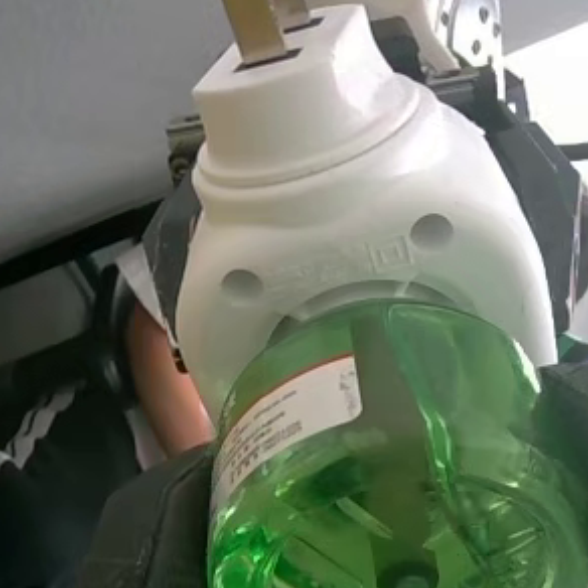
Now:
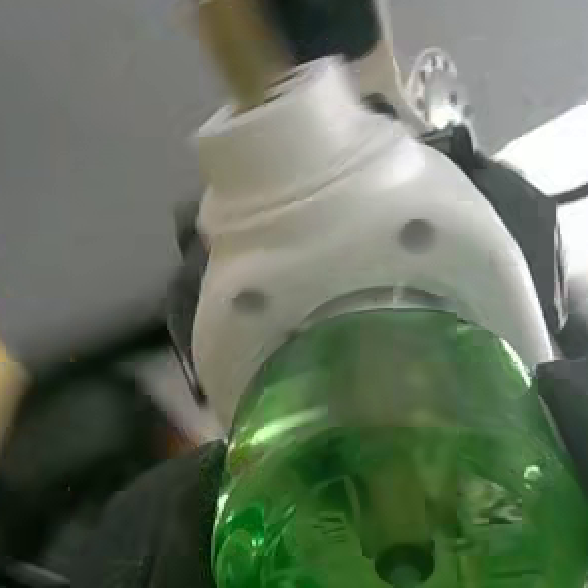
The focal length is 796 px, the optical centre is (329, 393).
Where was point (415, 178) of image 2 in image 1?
moved
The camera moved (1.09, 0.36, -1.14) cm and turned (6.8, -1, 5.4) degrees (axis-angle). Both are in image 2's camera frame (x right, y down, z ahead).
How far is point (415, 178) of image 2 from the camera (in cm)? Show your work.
Match in image 1: it moved, so can't triangulate
Estimated depth ≈ 11.8 cm
